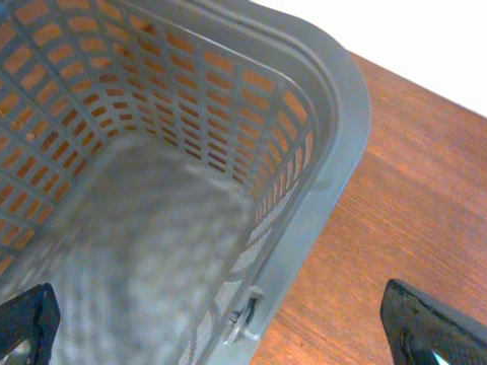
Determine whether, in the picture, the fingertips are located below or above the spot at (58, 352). In the picture, the fingertips are above the spot at (58, 352).
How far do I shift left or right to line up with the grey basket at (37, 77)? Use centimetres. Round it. The horizontal offset in the image from the tool tip to the grey basket is 19 centimeters to the left.
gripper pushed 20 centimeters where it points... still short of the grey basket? yes
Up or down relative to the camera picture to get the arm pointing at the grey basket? To point right at the grey basket, the image-frame shift for the gripper is up.
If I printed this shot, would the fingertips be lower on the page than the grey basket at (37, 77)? Yes.
